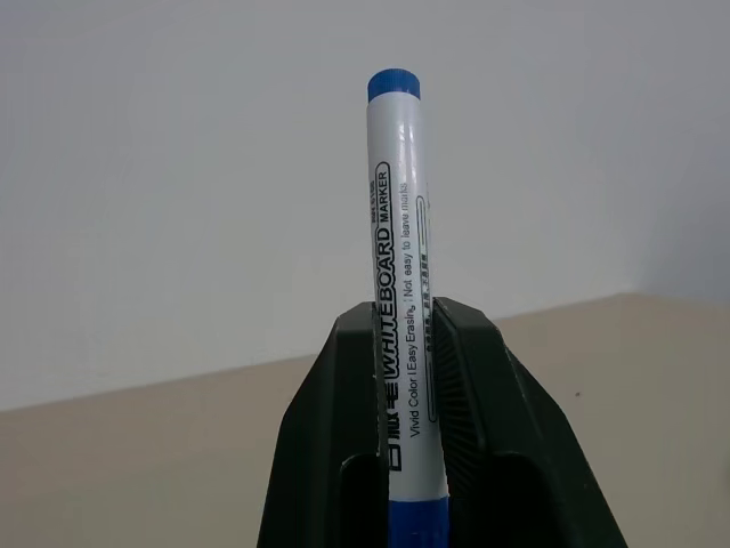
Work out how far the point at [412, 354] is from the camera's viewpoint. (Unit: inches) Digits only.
3.5
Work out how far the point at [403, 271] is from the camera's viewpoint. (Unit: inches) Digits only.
3.6
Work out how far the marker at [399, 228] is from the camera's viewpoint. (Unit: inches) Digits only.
3.7
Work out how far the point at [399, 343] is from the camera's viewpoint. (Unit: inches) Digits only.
3.5
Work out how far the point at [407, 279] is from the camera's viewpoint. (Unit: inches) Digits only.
3.6
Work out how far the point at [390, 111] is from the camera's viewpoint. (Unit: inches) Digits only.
3.8
